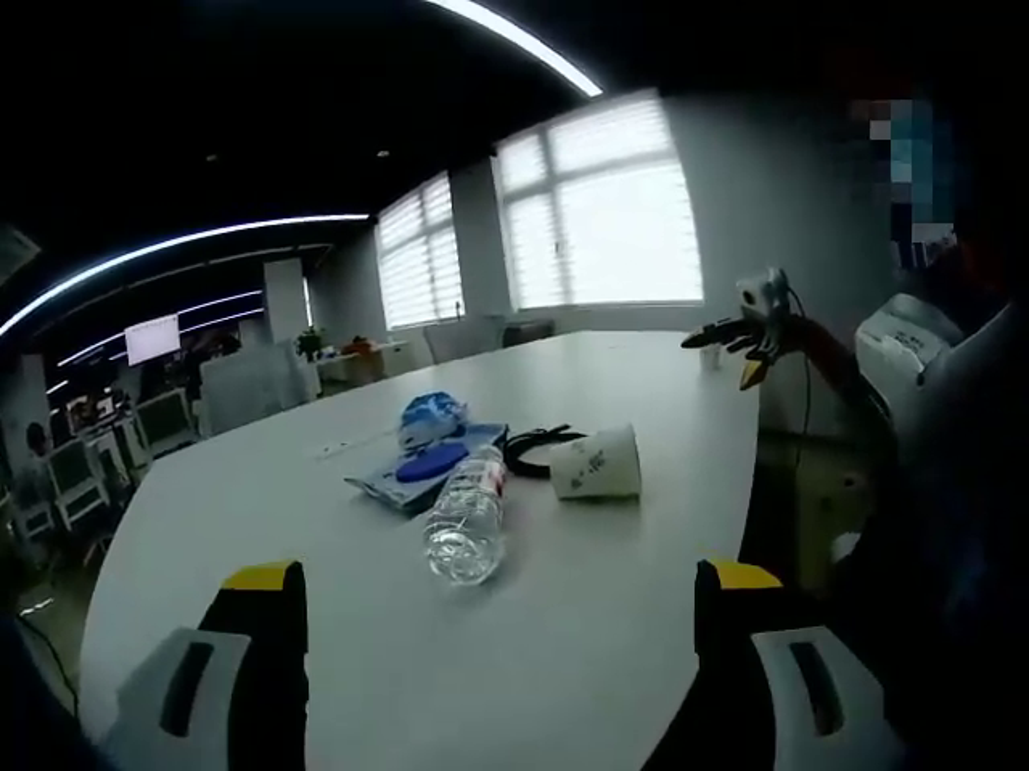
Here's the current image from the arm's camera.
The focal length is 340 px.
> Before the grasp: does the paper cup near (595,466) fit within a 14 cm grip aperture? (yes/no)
Yes
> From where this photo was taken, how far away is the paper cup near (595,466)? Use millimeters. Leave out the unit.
303
